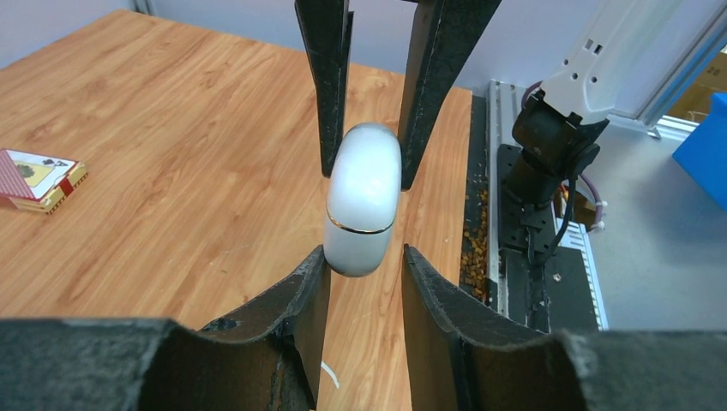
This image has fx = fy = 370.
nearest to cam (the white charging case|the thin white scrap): The white charging case.
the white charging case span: 2 in.
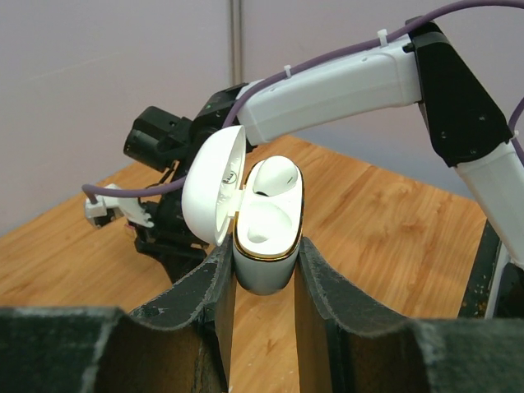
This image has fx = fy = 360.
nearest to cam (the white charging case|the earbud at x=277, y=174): The white charging case.
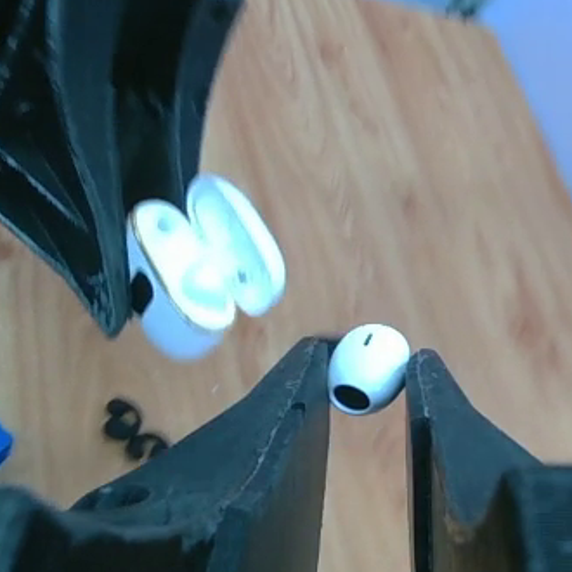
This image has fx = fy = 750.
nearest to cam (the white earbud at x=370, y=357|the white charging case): The white earbud.
